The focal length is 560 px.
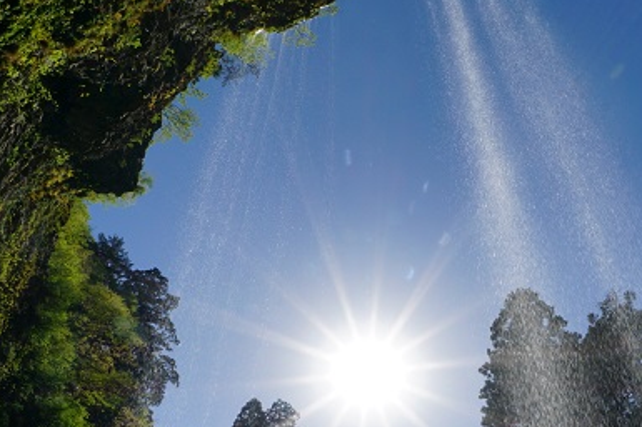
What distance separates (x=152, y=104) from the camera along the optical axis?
1430 centimetres

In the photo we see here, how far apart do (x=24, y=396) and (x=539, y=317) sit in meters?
24.7

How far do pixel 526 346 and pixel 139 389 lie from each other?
22.9m

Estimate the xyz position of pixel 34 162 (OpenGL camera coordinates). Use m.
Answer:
(-5.91, 0.98, -12.49)

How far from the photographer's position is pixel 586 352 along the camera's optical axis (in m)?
28.3

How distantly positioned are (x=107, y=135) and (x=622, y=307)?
2731 centimetres

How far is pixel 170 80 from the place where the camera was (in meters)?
14.0

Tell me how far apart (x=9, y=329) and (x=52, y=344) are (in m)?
4.75

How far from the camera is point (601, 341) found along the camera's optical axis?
28.3 m

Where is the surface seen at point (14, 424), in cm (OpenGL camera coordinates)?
(-1131, -796, -2142)

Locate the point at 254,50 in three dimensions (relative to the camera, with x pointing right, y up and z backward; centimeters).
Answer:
(-197, 498, -1835)

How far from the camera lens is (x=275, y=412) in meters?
44.8

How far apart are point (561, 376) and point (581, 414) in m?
2.25

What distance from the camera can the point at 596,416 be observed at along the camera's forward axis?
1017 inches

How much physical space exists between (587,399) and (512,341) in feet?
16.1

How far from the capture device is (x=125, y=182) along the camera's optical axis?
16.0 meters

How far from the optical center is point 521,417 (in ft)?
91.5

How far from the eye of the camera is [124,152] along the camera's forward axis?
15.5m
